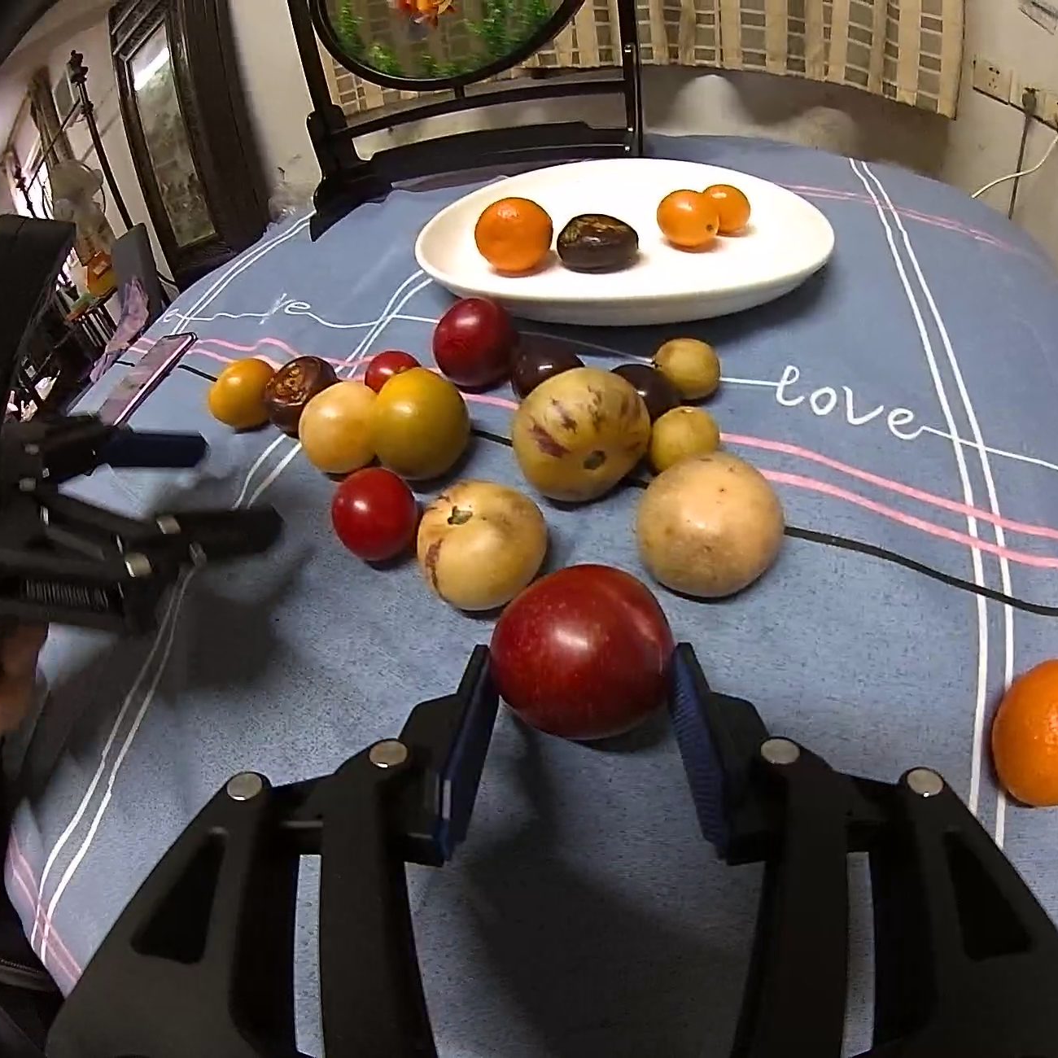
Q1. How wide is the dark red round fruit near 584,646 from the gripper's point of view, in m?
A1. 0.040 m

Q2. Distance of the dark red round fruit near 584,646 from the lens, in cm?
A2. 10.0 cm

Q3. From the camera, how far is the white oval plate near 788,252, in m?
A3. 0.248 m

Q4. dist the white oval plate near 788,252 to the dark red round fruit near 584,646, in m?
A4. 0.270 m

